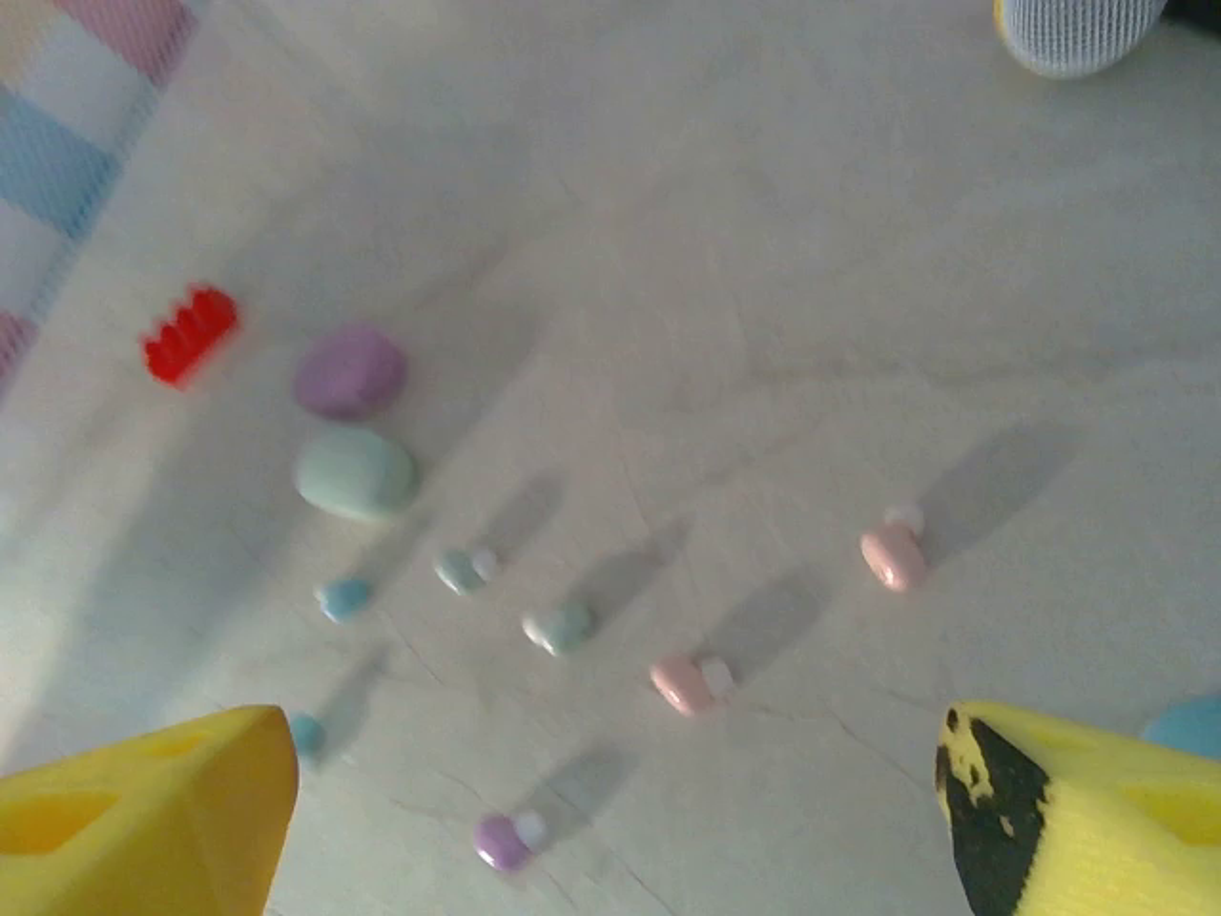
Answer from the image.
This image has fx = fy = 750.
Is the claim 'the pink bud is not on the left side of the photo' correct?
=> Yes
To bring the pink bud to the middle of the view, should the viewport pan right or left?
=> Right
Were the photo reflected across its horizontal midline, where would the mint oval case at 353,474 end up, left or right?
=> Left
To focus on the pink bud instead of the small red toothed brick at 189,336, should a photographer set the lens farther or nearer?
=> Nearer
Tearing strips off a print of this image starting at its bottom, which of the small red toothed brick at 189,336 or the pink bud is torn away first?
=> The pink bud
